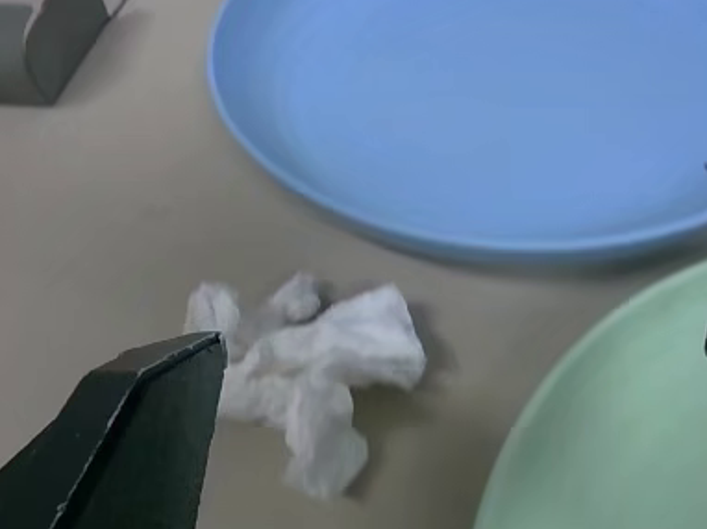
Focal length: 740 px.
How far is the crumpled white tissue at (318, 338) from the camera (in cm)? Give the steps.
Real span ≈ 4.1 cm
Edges: (240, 421), (362, 292)
Span in pixels = √((362 - 240)² + (421 - 292)²) = 178 px
Distance from the camera = focal length · real span / span in pixels = 740 · 4.1 / 178 = 17.0 cm
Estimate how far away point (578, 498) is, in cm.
15.0
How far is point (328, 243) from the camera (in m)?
0.204
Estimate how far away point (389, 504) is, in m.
0.157
